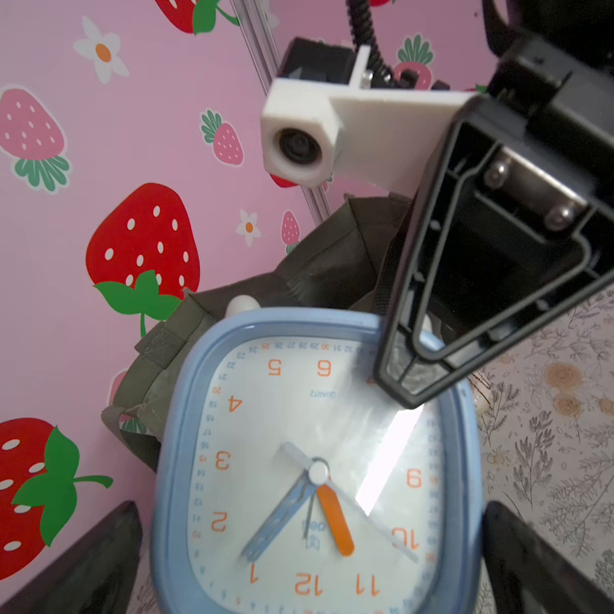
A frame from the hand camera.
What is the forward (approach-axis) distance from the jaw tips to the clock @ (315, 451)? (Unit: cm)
1.6 centimeters
